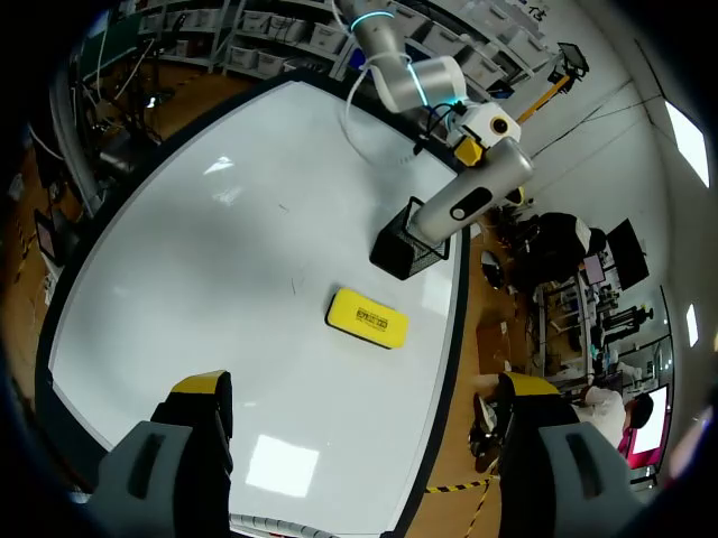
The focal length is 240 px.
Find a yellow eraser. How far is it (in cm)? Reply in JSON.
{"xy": [355, 314], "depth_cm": 29.6}
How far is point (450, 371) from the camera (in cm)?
36.0
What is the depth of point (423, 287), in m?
0.399
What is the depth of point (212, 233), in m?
0.269
